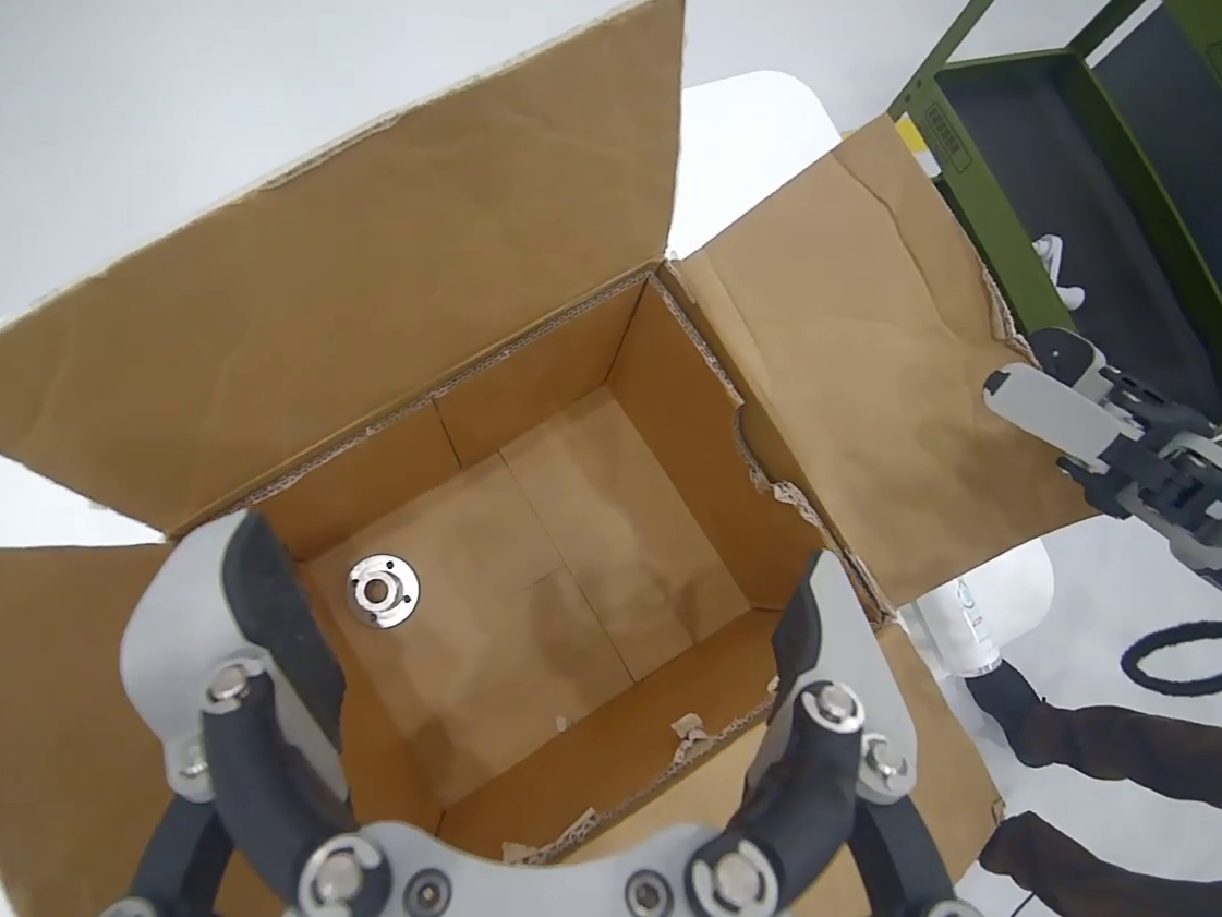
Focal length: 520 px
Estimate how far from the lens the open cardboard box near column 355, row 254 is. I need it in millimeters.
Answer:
196
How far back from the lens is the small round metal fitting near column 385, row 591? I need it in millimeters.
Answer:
413
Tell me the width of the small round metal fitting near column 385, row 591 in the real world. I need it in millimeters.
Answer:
51
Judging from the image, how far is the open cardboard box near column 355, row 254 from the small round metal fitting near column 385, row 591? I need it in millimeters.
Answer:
272
